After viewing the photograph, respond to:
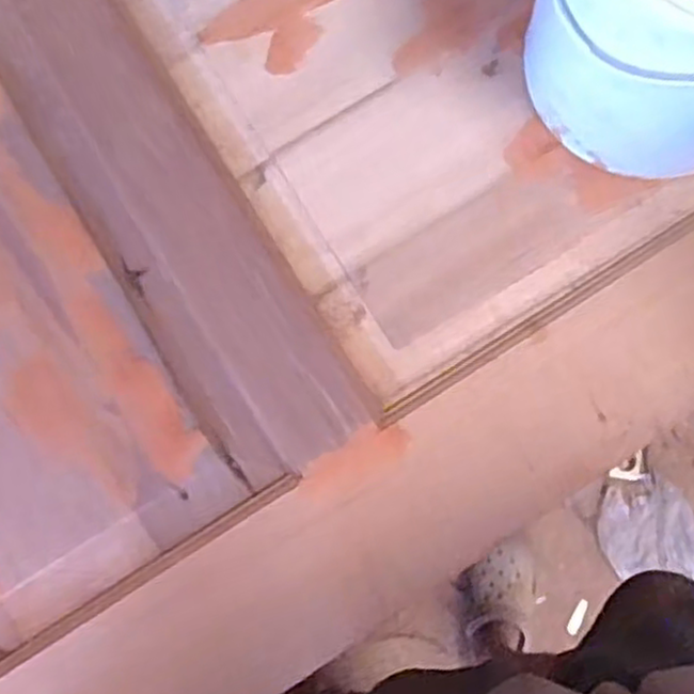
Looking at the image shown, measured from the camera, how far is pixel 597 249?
0.515 metres

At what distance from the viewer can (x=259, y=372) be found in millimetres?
514

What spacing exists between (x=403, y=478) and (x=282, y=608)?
4.21 inches

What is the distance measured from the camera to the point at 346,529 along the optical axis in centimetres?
49.3

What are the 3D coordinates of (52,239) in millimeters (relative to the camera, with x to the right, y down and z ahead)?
(-196, -73, 550)

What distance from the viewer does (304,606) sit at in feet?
1.594

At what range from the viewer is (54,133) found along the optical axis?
1.843 feet

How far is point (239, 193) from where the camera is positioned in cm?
54.7

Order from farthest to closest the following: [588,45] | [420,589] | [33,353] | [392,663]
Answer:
[392,663] > [33,353] > [420,589] > [588,45]

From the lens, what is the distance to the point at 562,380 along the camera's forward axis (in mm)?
489

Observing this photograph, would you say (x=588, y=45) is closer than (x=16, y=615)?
Yes

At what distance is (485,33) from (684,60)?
0.195 meters

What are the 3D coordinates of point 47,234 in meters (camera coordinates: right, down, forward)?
(-0.200, -0.077, 0.551)

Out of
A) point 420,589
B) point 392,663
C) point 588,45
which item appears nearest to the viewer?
point 588,45

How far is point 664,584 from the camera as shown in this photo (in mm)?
792

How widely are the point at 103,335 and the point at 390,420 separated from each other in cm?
19.9

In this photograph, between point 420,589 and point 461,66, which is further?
point 461,66

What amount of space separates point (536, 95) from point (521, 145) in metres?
0.039

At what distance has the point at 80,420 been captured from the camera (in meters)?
0.524

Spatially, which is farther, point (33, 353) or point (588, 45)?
point (33, 353)

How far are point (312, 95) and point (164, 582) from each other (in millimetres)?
340

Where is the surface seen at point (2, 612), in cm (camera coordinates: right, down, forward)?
(-21.0, 16.4, 50.9)

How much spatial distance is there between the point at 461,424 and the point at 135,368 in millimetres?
217
